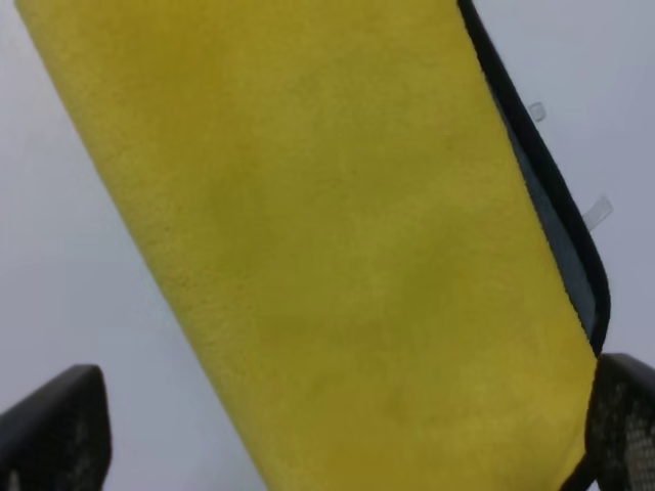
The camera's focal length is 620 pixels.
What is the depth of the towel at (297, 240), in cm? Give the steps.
Real size ≈ 12.8 cm
Endpoints: (164, 293), (513, 156)
Apparent size = √((513 − 164)² + (293 − 156)²) = 375 px
Distance from the camera = focal length × real size / apparent size = 620 × 12.8 / 375 = 21.2 cm
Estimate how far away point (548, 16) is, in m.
0.248
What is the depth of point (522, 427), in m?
0.212
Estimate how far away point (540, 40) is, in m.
0.247
